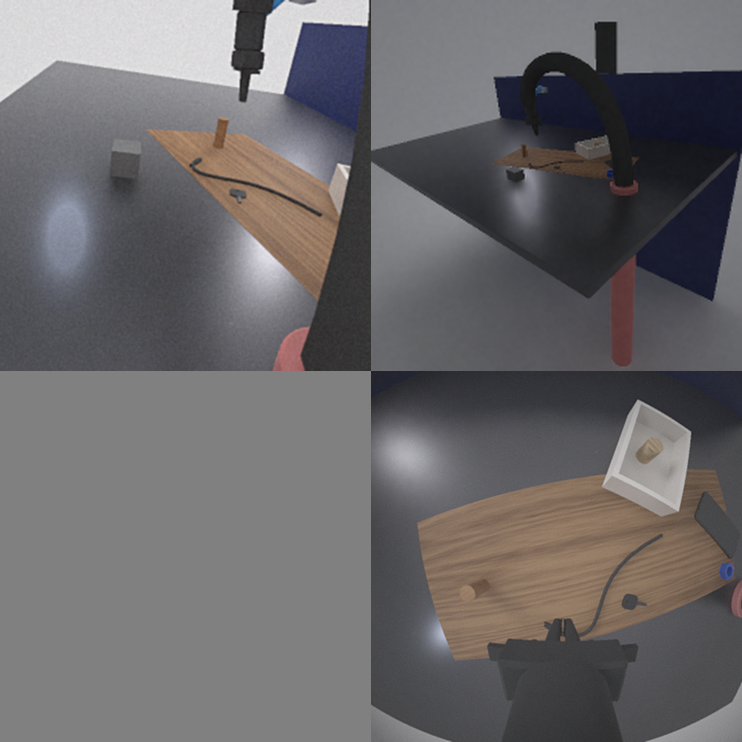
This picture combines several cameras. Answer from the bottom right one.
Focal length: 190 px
Question: What's the camera-distance offset of the nut seen at (723, 571) beyond the cylinder seen at (474, 590)? Tell me briefly.
Answer: About 6.1cm.

Question: If I'm looking through this camera, how far away is the spot at (726, 493)? Tell me briefly.
Answer: The spot at (726, 493) sits about 28.4cm away.

Question: What depth does the camera see the key seen at (631, 602) at? Tell me briefly.
Answer: 27.7cm or so.

